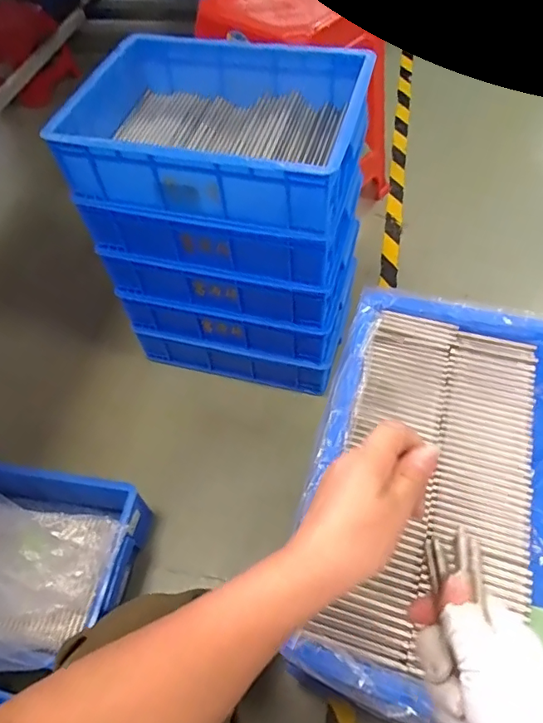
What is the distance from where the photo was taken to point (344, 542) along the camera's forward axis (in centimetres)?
30.6

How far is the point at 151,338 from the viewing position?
1.023 metres

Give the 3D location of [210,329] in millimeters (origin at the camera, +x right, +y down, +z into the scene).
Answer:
(-114, -60, 942)

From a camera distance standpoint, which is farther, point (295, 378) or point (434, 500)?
point (295, 378)

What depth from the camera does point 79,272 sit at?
4.723 feet

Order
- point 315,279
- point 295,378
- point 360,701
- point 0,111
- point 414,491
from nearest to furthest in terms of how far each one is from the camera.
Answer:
point 414,491 < point 360,701 < point 315,279 < point 295,378 < point 0,111

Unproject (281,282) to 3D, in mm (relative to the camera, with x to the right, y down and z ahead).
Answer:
(16, -124, 788)

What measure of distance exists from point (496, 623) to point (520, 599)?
0.152 meters

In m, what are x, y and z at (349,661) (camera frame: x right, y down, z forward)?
(0.062, 0.237, 0.398)

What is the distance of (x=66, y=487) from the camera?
2.654ft

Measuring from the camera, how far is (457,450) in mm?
527

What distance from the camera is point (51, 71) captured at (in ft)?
5.341

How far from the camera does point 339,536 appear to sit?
30.7 centimetres

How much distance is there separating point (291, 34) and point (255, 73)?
0.155 meters

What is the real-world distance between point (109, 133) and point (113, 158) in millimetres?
157

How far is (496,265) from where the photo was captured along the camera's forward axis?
1157 mm

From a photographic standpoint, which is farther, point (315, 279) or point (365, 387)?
point (315, 279)

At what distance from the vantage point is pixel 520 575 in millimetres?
450

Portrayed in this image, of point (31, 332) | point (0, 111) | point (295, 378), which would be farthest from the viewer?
point (0, 111)

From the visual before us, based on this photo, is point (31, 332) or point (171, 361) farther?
point (31, 332)

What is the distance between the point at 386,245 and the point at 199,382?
0.579 m

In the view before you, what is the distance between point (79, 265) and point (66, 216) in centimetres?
13.6

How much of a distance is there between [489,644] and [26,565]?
67.6 centimetres
